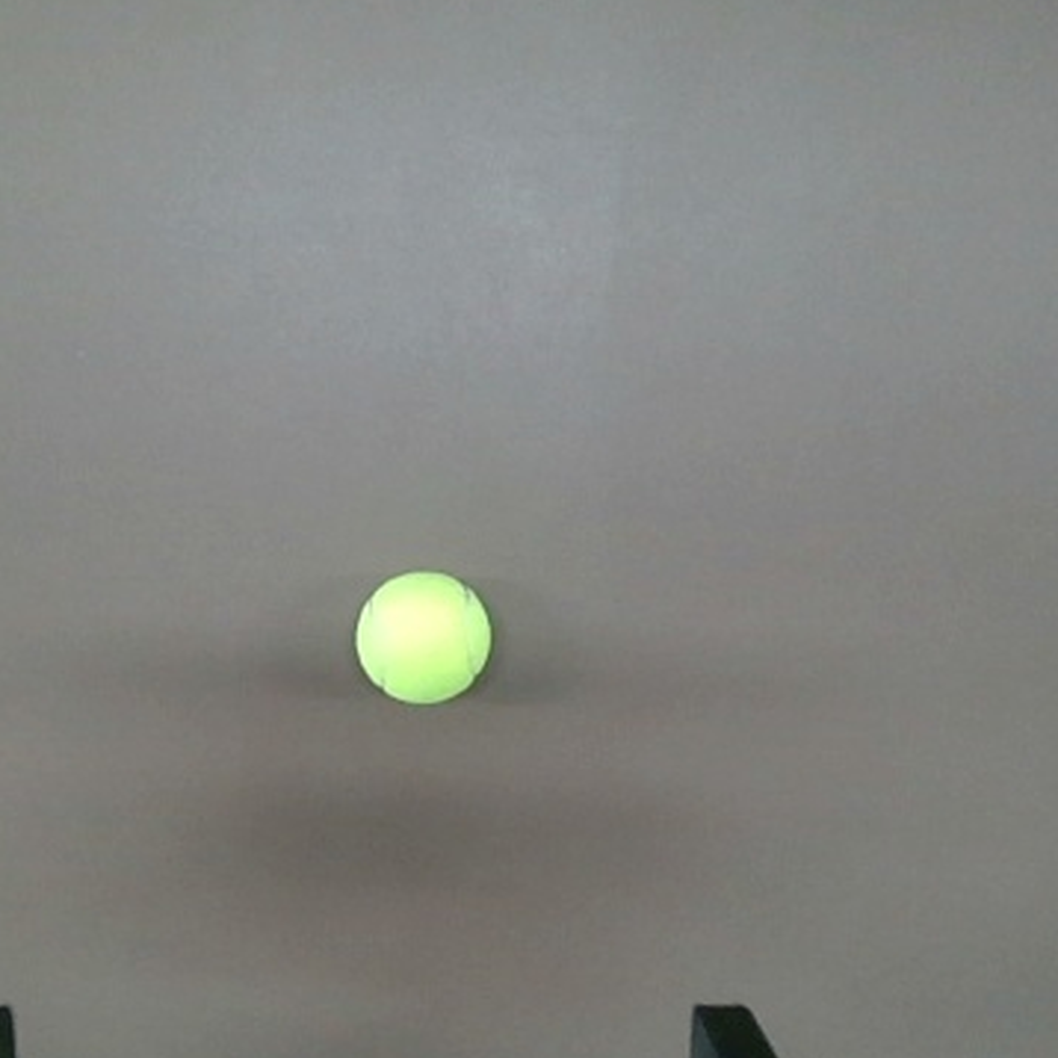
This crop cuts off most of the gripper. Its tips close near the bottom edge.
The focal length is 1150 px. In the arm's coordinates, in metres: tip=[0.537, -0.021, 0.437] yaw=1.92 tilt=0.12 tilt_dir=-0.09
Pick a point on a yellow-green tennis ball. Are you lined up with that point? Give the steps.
Yellow-green tennis ball: at (424, 636)
Where the gripper would land: (449, 551)
Error right in the picture ~ -0.011 m
Error up in the picture ~ -0.033 m
Picture right, in the arm's axes = (cos(yaw), sin(yaw)) = (cos(1.92), sin(1.92)) = (-0.342, 0.940)
Picture up, in the arm's axes = (-sin(yaw), cos(yaw)) = (-0.940, -0.342)
Move = error right * picture right + error up * picture up = -0.011 * (-0.342, 0.940) + (-0.033) * (-0.940, -0.342) = (0.035, 0.001) m
Target = tip + move = (0.537, -0.021) + (0.035, 0.001) = (0.572, -0.020) m
Length of the move = sqrt(0.035**2 + 0.001**2) = 0.035 m
Lined up (within 0.02 m)? 0.035 >= 0.02, so no
